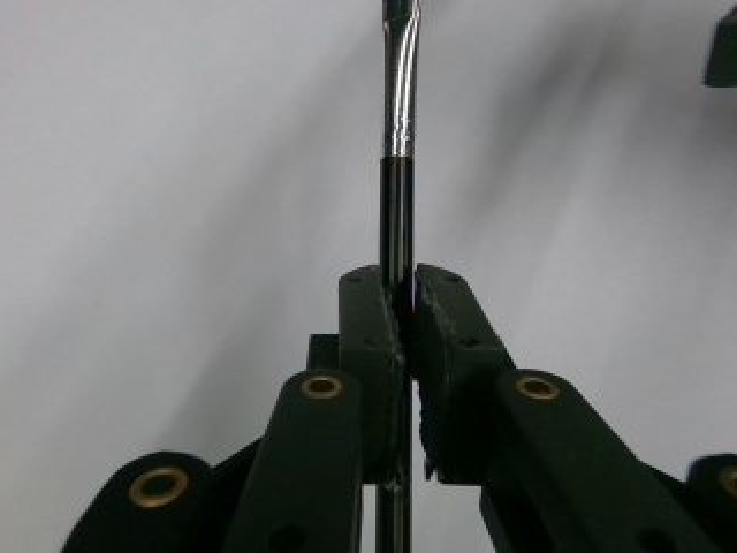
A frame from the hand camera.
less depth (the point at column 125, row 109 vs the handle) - the handle
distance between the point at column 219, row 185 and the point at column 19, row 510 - 0.130m
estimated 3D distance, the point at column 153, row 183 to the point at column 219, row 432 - 0.102m
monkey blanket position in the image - monkey blanket not visible
